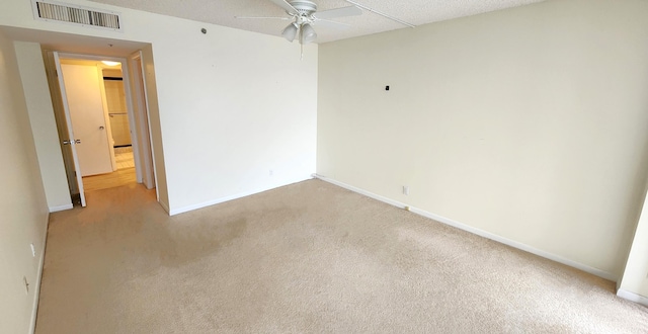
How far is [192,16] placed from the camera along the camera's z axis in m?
3.30

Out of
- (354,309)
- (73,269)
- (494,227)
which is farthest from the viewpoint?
(494,227)

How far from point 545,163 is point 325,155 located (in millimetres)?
3302

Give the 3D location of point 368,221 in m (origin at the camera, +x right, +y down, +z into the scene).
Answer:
(0.58, 0.71, 3.73)

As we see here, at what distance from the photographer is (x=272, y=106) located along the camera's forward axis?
14.9 ft

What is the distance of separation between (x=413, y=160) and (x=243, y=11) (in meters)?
2.74

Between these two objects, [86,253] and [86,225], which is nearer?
[86,253]

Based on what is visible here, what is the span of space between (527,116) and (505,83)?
40cm

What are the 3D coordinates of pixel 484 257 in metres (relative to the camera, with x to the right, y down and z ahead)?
(1.65, 0.93, 2.91)

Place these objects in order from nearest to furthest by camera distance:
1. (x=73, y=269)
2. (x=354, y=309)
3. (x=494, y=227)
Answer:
(x=354, y=309), (x=73, y=269), (x=494, y=227)

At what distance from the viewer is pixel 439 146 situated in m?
3.56

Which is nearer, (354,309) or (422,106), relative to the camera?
(354,309)

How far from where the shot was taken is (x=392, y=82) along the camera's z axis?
3930 millimetres

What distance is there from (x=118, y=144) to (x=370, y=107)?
777 cm

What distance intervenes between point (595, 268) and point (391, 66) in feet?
10.1

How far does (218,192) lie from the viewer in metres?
4.22

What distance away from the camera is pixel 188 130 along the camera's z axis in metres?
3.73

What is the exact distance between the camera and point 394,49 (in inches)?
150

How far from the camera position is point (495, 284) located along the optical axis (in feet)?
8.19

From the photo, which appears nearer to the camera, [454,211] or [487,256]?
[487,256]

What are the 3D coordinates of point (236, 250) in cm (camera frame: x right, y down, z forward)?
(-92, 88, 298)

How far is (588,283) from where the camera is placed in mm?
2523

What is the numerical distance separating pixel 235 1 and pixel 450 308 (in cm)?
328
